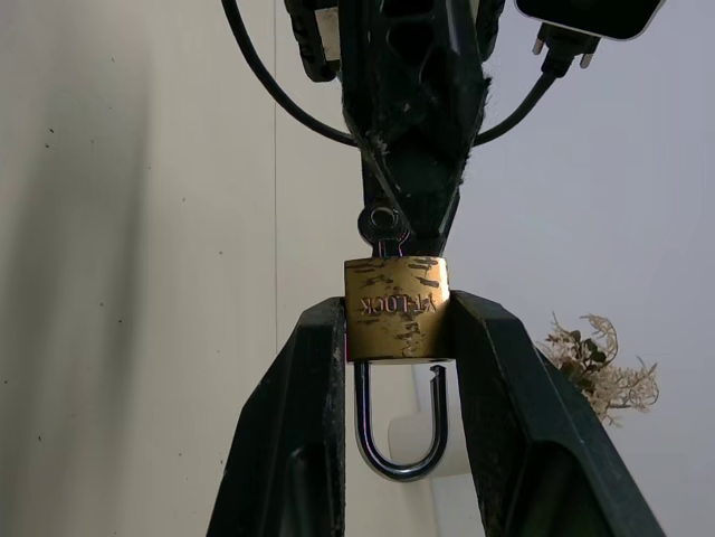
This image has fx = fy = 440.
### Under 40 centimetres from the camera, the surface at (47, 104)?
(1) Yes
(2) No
(1) Yes

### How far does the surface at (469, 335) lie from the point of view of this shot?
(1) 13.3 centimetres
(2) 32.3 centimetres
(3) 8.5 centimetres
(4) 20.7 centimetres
(3) 8.5 centimetres

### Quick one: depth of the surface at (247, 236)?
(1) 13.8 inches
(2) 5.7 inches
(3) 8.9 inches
(1) 13.8 inches

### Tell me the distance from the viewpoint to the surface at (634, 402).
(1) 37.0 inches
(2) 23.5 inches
(2) 23.5 inches

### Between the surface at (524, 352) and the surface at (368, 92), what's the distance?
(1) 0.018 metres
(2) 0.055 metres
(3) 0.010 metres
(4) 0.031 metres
(2) 0.055 metres

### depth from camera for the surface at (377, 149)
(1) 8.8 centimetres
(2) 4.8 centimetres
(1) 8.8 centimetres

